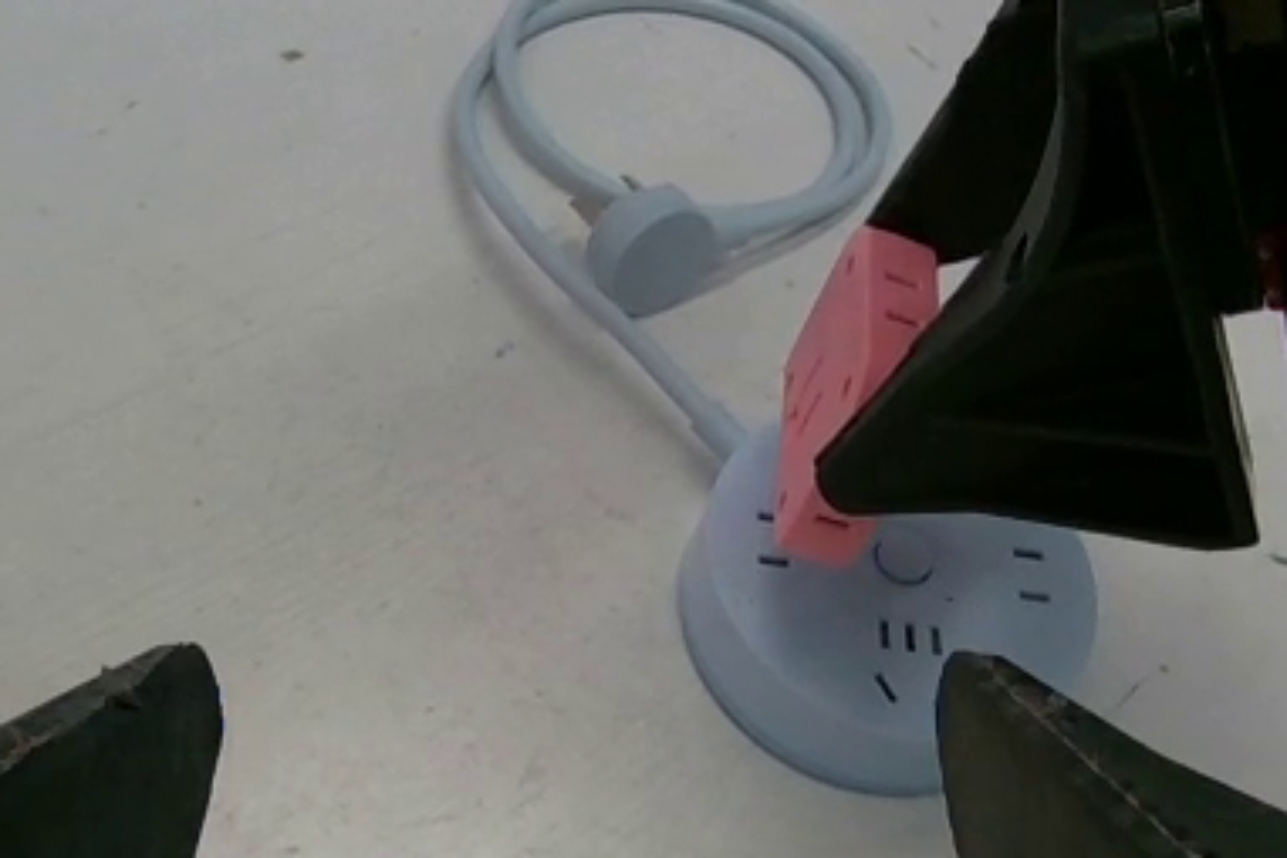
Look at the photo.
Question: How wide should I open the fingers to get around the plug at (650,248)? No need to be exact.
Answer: 4 centimetres

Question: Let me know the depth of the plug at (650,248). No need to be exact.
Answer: 38 centimetres

